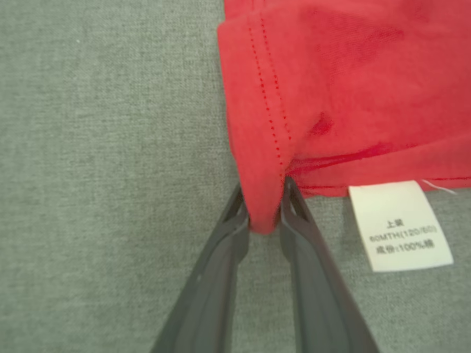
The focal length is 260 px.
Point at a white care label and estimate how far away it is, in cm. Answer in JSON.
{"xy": [402, 225], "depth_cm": 8.7}
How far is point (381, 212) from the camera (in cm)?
9.1
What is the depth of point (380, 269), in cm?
7.9
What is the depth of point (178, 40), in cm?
10.5
